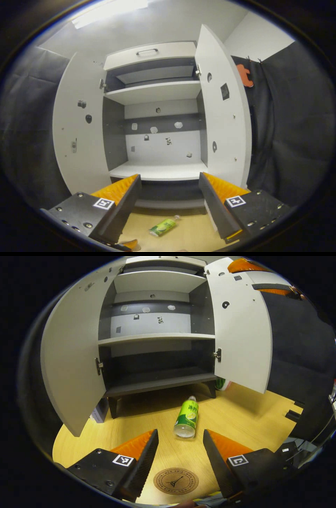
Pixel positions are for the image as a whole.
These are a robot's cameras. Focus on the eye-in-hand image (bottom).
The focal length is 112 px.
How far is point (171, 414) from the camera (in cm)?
40.5
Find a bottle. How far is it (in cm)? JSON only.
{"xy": [187, 417], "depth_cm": 30.2}
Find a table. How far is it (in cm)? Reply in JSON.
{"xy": [255, 413], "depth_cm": 37.5}
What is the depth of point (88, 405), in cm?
17.5
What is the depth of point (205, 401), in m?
0.50
